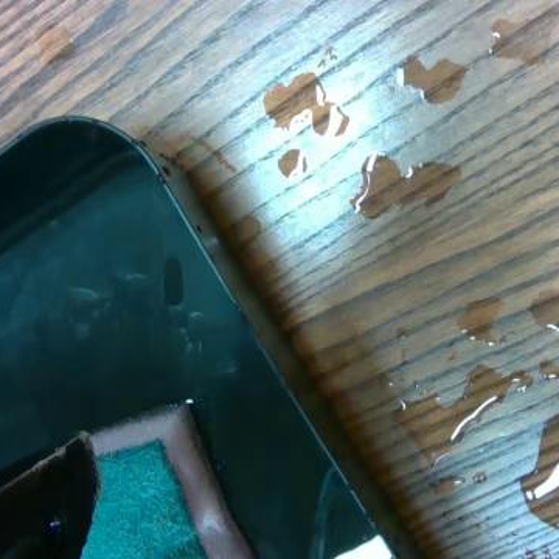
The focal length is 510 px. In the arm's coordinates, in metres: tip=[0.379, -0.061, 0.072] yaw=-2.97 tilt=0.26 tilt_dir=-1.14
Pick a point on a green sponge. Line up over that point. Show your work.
Green sponge: pixel (142, 520)
Spot straight below the gripper: (352, 339)
Offset right in the image ≈ -0.065 m
Offset up in the image ≈ -0.053 m
Image right, in the arm's axes = (cos(yaw), sin(yaw)) = (cos(-2.97), sin(-2.97)) = (-0.985, -0.171)
Image up, in the arm's axes = (-sin(yaw), cos(yaw)) = (0.171, -0.985)
Move = offset right × image right + offset up × image up = -0.065 × (-0.985, -0.171) + (-0.053) × (0.171, -0.985) = (0.055, 0.063) m
Goal = tip + move = (0.379, -0.061) + (0.055, 0.063) = (0.434, 0.002) m
Length of the move = √(0.055² + 0.063²) = 0.084 m
Lined up before the move (within 0.02 m)? 0.084 ≥ 0.02, so no
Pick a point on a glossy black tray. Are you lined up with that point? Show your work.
Glossy black tray: pixel (48, 311)
Spot straight below the gripper: (352, 339)
Offset right in the image ≈ -0.108 m
Offset up in the image ≈ 0.007 m
Image right, in the arm's axes = (cos(yaw), sin(yaw)) = (cos(-2.97), sin(-2.97)) = (-0.985, -0.171)
Image up, in the arm's axes = (-sin(yaw), cos(yaw)) = (0.171, -0.985)
Move = offset right × image right + offset up × image up = -0.108 × (-0.985, -0.171) + 0.007 × (0.171, -0.985) = (0.108, 0.012) m
Goal = tip + move = (0.379, -0.061) + (0.108, 0.012) = (0.487, -0.049) m
Length of the move = √(0.108² + 0.012²) = 0.109 m
Lined up (within 0.02 m)? 0.109 ≥ 0.02, so no
